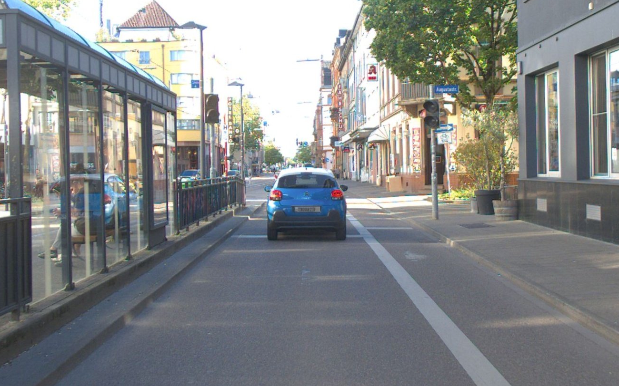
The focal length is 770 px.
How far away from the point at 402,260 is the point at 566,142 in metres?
5.17

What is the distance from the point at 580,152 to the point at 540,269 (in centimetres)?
512

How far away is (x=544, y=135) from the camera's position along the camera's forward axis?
18256 mm

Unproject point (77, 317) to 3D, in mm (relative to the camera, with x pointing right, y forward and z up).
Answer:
(-2214, 7435, -1139)

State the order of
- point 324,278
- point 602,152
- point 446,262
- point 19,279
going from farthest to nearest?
1. point 602,152
2. point 446,262
3. point 324,278
4. point 19,279

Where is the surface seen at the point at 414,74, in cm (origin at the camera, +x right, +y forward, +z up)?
(454, 3320, 492)

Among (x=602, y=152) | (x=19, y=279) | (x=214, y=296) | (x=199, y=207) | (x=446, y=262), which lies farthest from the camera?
(x=199, y=207)

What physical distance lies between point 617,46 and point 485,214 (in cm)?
778

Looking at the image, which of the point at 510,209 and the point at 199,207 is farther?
the point at 510,209

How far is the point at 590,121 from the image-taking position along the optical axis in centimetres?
1482

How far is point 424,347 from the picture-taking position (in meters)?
6.54

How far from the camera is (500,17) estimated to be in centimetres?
3151

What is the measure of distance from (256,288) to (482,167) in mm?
14873

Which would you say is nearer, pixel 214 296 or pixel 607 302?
pixel 607 302

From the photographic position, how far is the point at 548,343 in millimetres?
6749

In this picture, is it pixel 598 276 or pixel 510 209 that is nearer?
pixel 598 276

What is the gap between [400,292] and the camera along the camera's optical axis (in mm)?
9360

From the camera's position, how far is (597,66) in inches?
582

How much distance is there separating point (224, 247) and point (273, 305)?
5999 mm

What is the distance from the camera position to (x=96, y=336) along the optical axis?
21.8 feet

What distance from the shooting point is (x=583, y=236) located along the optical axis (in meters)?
14.2

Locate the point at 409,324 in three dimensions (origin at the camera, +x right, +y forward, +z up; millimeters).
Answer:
(969, 7505, -1218)

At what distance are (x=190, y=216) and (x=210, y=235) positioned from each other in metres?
1.25
